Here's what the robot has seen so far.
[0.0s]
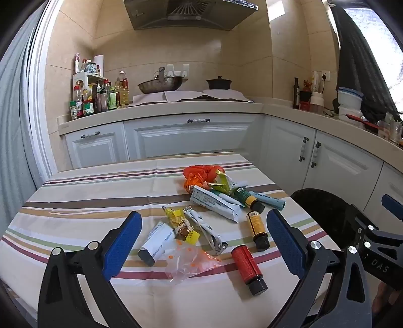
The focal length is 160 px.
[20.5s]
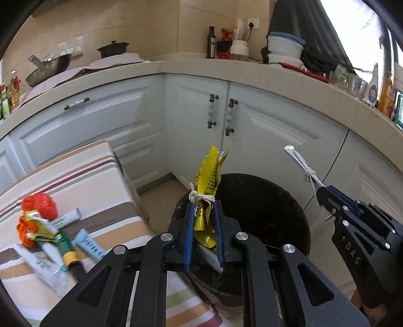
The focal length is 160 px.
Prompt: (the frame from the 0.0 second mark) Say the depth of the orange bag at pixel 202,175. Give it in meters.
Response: approx. 0.351 m

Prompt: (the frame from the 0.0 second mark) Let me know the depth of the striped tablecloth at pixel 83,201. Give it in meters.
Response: approx. 0.280 m

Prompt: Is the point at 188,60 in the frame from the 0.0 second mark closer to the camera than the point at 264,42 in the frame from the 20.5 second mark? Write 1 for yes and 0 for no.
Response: 0

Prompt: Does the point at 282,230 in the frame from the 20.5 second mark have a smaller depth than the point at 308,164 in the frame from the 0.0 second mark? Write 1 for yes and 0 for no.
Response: 1

